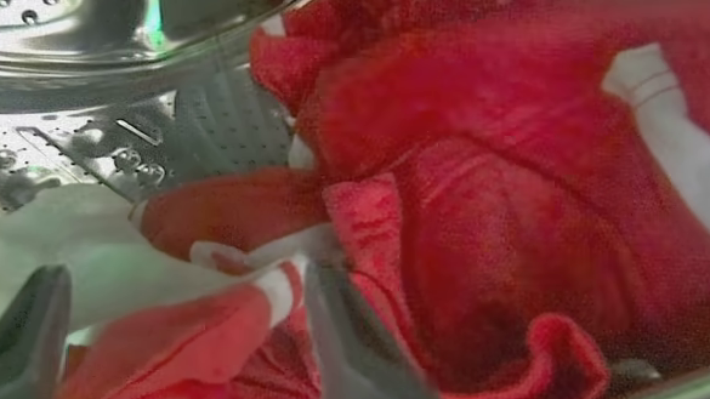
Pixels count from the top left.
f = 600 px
Q: Camera-to-surface at (x=211, y=41) range, in cm? Return JSON.
A: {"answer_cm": 35.0}
Q: Range to the surface at (x=1, y=383), in cm? Return JSON.
A: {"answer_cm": 6.8}
Q: How far does the surface at (x=34, y=329) lie from the point of view of this shot, in cm? Return JSON.
A: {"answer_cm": 7.9}
Q: Depth reading at the surface at (x=30, y=334), in cm? Return JSON.
A: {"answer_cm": 7.7}
Q: Measure how far the surface at (x=1, y=383) and the surface at (x=211, y=41) are from each other. [cm] Return JSON.
A: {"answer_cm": 30.8}
